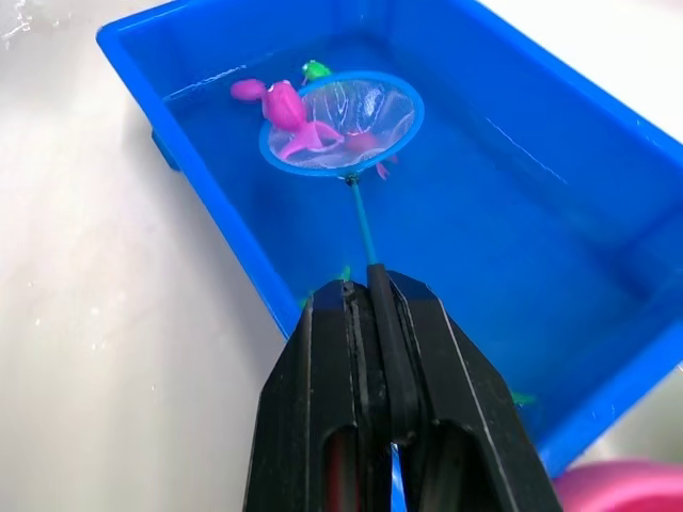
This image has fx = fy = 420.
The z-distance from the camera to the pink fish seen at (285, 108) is 203 millimeters.
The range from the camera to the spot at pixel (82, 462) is 197 millimeters.
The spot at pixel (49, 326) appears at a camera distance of 226 millimeters.
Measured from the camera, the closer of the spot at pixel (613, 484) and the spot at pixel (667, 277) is the spot at pixel (613, 484).
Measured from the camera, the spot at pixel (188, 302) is 234 millimeters away.
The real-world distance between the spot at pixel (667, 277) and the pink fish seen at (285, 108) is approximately 206 millimeters.
